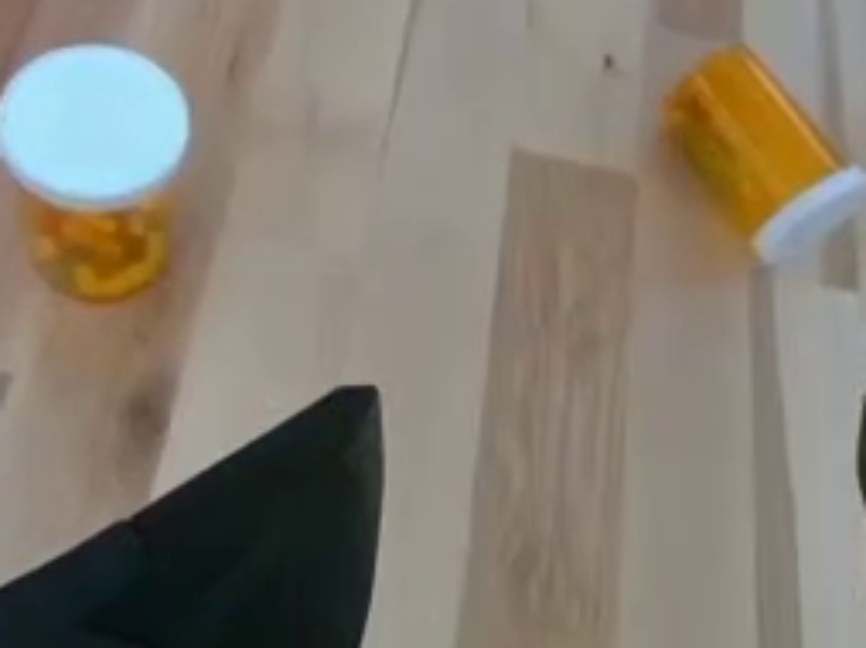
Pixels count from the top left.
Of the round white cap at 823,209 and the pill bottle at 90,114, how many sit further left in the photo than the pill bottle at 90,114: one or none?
None.
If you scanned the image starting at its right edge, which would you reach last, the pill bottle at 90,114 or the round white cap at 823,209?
The pill bottle.
